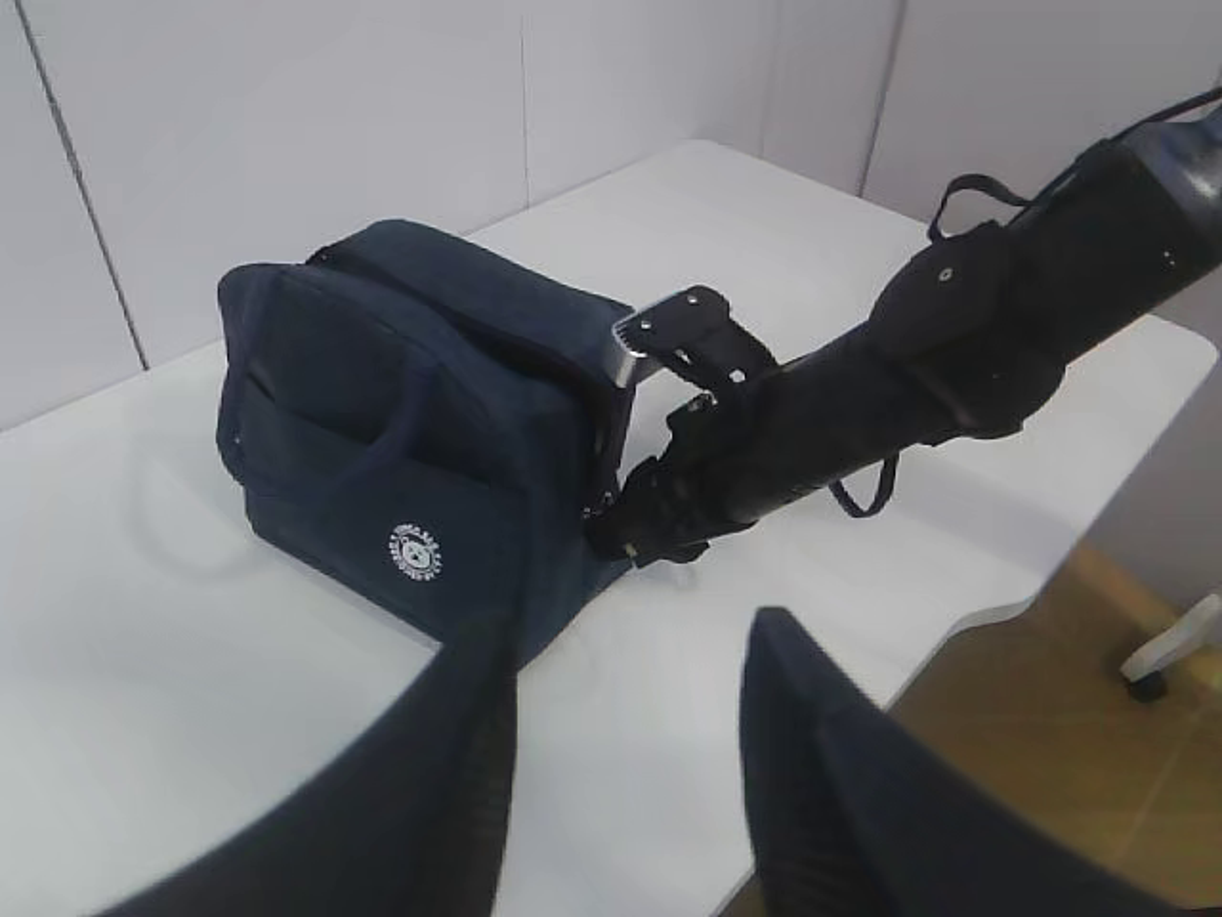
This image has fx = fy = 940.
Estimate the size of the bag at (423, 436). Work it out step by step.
True size ≈ 22.1 cm
Edge pixels: (423, 226), (423, 629)
Size in the image = 629 − 226 = 403 px
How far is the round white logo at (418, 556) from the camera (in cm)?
49.3
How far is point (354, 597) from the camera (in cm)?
56.4
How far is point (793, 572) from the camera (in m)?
0.60
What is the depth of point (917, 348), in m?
0.38
